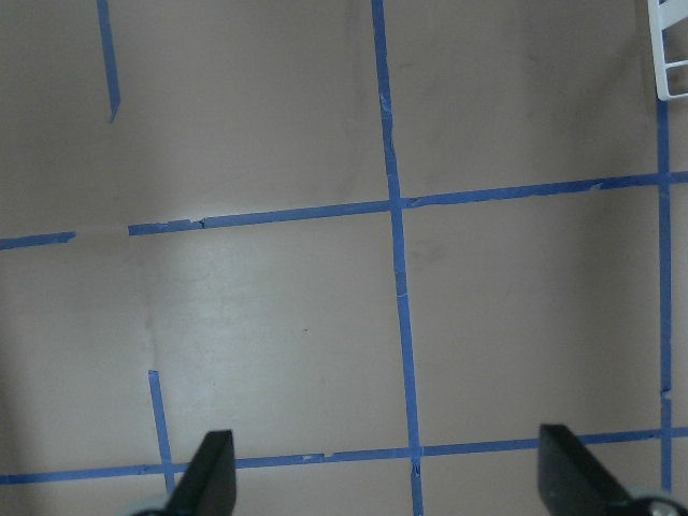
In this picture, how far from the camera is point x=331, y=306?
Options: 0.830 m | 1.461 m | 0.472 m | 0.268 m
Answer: 0.472 m
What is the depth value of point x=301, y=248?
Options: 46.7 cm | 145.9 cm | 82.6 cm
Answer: 46.7 cm
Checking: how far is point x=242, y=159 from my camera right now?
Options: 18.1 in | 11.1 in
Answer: 18.1 in
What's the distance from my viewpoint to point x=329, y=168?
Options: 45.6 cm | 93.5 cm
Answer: 45.6 cm
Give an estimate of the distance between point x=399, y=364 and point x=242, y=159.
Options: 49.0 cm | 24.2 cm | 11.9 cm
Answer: 24.2 cm
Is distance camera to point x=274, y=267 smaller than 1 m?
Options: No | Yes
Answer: Yes
